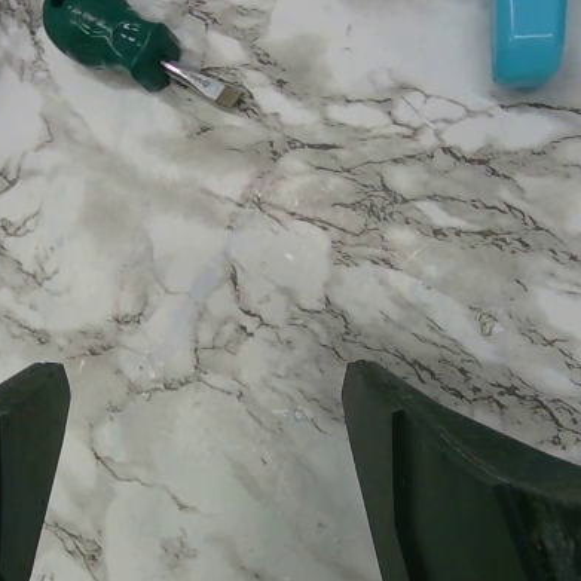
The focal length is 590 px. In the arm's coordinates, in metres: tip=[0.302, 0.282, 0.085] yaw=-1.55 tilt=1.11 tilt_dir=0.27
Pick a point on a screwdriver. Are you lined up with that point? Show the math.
Screwdriver: at (94, 26)
Where the gripper would land if it went straight down: (296, 385)
Offset right in the picture ≈ -0.069 m
Offset up in the picture ≈ 0.144 m
Picture right, in the arm's axes = (cos(yaw), sin(yaw)) = (cos(-1.55), sin(-1.55)) = (0.021, -1.000)
Picture up, in the arm's axes = (-sin(yaw), cos(yaw)) = (1.000, 0.021)
Move = offset right × picture right + offset up × picture up = -0.069 × (0.021, -1.000) + 0.144 × (1.000, 0.021) = (0.143, 0.072) m
New position = tip + move = (0.302, 0.282) + (0.143, 0.072) = (0.445, 0.354) m
Distance to move = √(0.143² + 0.072²) = 0.160 m
Lined up (within 0.02 m)? 0.160 ≥ 0.02, so no
